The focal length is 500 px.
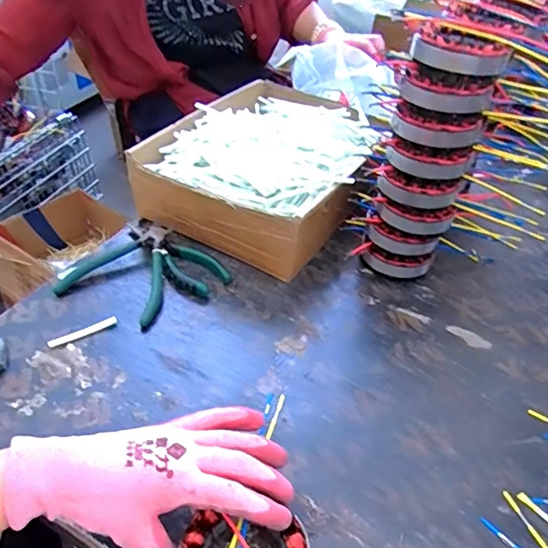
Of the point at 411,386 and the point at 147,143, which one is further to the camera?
the point at 147,143

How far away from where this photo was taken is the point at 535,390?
1.565 feet

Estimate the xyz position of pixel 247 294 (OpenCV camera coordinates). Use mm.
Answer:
(-30, 24, 561)

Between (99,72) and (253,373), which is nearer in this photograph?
(253,373)

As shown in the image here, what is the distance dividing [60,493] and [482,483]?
0.323 metres

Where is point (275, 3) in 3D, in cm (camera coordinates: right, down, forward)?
(0.3, -55.1, 103.2)

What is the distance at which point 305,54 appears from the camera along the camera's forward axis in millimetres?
781

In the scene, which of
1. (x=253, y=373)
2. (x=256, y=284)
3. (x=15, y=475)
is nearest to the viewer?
(x=15, y=475)

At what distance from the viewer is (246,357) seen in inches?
19.33

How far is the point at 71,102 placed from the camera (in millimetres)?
2048

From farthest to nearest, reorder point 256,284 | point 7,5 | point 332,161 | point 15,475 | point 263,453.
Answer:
point 7,5
point 332,161
point 256,284
point 263,453
point 15,475

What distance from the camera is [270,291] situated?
0.570 metres

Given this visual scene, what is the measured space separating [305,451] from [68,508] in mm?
193

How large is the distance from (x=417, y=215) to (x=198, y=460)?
34.3cm

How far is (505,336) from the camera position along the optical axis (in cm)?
53.6

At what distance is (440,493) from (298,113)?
21.84 inches

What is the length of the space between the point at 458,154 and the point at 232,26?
69.6cm

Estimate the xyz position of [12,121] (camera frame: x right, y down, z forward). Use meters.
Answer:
(-0.726, -0.423, 1.407)

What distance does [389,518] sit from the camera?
0.381 m

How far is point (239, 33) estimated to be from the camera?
1.038m

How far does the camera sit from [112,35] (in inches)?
40.35

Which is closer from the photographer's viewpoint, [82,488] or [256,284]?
[82,488]

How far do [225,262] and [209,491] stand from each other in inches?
12.76
